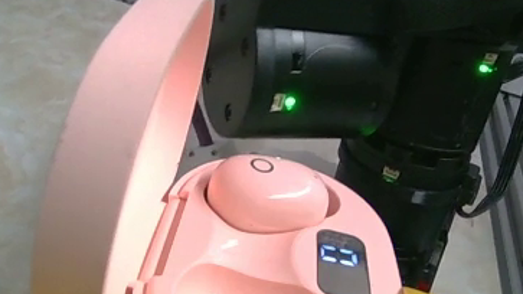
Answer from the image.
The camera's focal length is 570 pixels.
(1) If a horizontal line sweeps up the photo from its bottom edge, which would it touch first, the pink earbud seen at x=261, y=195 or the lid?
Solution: The pink earbud
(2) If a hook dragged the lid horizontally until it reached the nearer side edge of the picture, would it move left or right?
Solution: Left
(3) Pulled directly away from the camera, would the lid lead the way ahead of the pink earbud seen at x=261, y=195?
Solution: No
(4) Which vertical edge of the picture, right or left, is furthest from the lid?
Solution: Right
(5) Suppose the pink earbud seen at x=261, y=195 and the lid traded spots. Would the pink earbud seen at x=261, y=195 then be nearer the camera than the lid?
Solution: Yes
